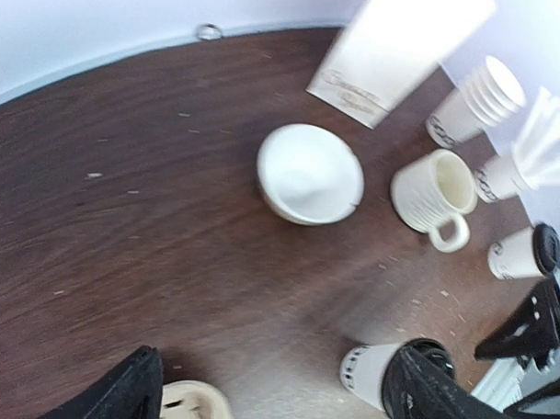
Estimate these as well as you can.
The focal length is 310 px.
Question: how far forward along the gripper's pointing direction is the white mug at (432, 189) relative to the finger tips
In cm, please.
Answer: ~27.4 centimetres

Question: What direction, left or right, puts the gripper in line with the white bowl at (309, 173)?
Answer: right

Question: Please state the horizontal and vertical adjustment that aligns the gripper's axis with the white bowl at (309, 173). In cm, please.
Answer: right: 4.0 centimetres and down: 3.3 centimetres

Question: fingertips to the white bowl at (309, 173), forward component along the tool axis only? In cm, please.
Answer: ~30.6 centimetres

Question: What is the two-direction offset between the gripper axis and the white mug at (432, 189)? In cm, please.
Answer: right: 19.7 centimetres and down: 4.0 centimetres

